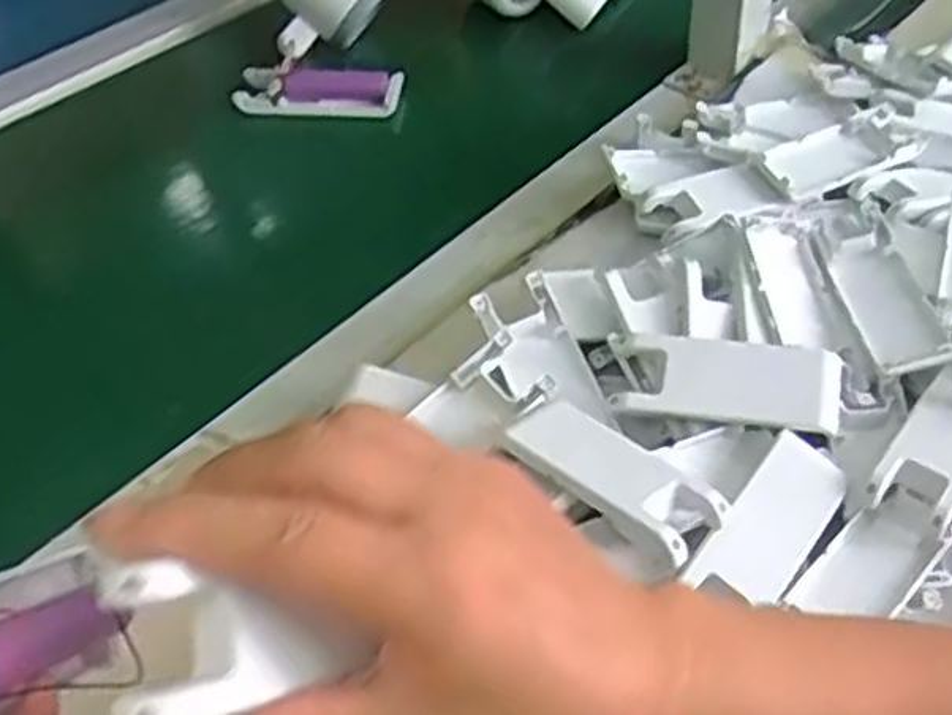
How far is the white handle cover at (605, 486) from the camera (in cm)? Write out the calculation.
Edge pixels: (510, 425), (687, 558)
Physical size: about 9.4 cm
Size in pixels = sqrt((687 - 510)^2 + (558 - 425)^2) = 221 px
Focal length: about 1080 px
Depth = focal length * physical size / size in pixels = 1080 * 9.4 / 221 = 45.9 cm
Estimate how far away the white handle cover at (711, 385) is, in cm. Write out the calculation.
Edge pixels: (616, 359), (842, 383)
Physical size: about 10.3 cm
Size in pixels = sqrt((842 - 616)^2 + (383 - 359)^2) = 227 px
Depth = focal length * physical size / size in pixels = 1080 * 10.3 / 227 = 49.0 cm
